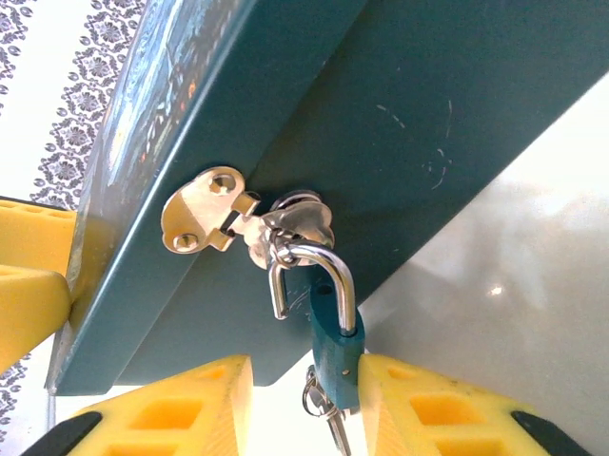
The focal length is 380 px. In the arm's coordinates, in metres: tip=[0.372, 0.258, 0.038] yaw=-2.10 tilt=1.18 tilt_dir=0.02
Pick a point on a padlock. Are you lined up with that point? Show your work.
Padlock: at (335, 356)
Going straight down, the gripper lands at: (326, 374)
Offset right in the picture ≈ 0.007 m
Offset up in the picture ≈ 0.004 m
Picture right, in the arm's axes = (cos(yaw), sin(yaw)) = (cos(-2.10), sin(-2.10)) = (-0.505, -0.863)
Picture up, in the arm's axes = (-sin(yaw), cos(yaw)) = (0.863, -0.505)
Move = offset right × picture right + offset up × picture up = 0.007 × (-0.505, -0.863) + 0.004 × (0.863, -0.505) = (0.000, -0.008) m
New position = tip + move = (0.372, 0.258) + (0.000, -0.008) = (0.372, 0.250) m
Length of the move = √(0.000² + (-0.008)²) = 0.008 m
Lined up (within 0.02 m)? 0.008 < 0.02, so yes
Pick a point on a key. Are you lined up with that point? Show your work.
Key: at (337, 428)
Going straight down, the gripper lands at: (326, 374)
Offset right in the picture ≈ -0.020 m (measured parallel to the ground, though from here the point appears right of the landing spot)
Offset up in the picture ≈ -0.013 m
Picture right, in the arm's axes = (cos(yaw), sin(yaw)) = (cos(-2.10), sin(-2.10)) = (-0.505, -0.863)
Picture up, in the arm's axes = (-sin(yaw), cos(yaw)) = (0.863, -0.505)
Move = offset right × picture right + offset up × picture up = -0.020 × (-0.505, -0.863) + (-0.013) × (0.863, -0.505) = (-0.001, 0.024) m
New position = tip + move = (0.372, 0.258) + (-0.001, 0.024) = (0.371, 0.282) m
Length of the move = √((-0.001)² + 0.024²) = 0.024 m
Lined up (within 0.02 m)? 0.024 ≥ 0.02, so no
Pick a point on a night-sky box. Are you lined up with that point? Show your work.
Night-sky box: at (381, 123)
Going straight down, the gripper lands at: (326, 374)
Offset right in the picture ≈ 0.041 m
Offset up in the picture ≈ 0.045 m
Picture right, in the arm's axes = (cos(yaw), sin(yaw)) = (cos(-2.10), sin(-2.10)) = (-0.505, -0.863)
Picture up, in the arm's axes = (-sin(yaw), cos(yaw)) = (0.863, -0.505)
Move = offset right × picture right + offset up × picture up = 0.041 × (-0.505, -0.863) + 0.045 × (0.863, -0.505) = (0.018, -0.058) m
New position = tip + move = (0.372, 0.258) + (0.018, -0.058) = (0.390, 0.200) m
Length of the move = √(0.018² + (-0.058)²) = 0.061 m
Lined up (within 0.02 m)? 0.061 ≥ 0.02, so no
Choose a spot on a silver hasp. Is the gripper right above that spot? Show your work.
Silver hasp: at (200, 220)
Going straight down, the gripper lands at: (326, 374)
Offset right in the picture ≈ 0.012 m (measured parallel to the ground, though from here the point appears left of the landing spot)
Offset up in the picture ≈ 0.027 m
Picture right, in the arm's axes = (cos(yaw), sin(yaw)) = (cos(-2.10), sin(-2.10)) = (-0.505, -0.863)
Picture up, in the arm's axes = (-sin(yaw), cos(yaw)) = (0.863, -0.505)
Move = offset right × picture right + offset up × picture up = 0.012 × (-0.505, -0.863) + 0.027 × (0.863, -0.505) = (0.017, -0.024) m
New position = tip + move = (0.372, 0.258) + (0.017, -0.024) = (0.389, 0.234) m
Length of the move = √(0.017² + (-0.024)²) = 0.029 m
Lined up (within 0.02 m)? 0.029 ≥ 0.02, so no
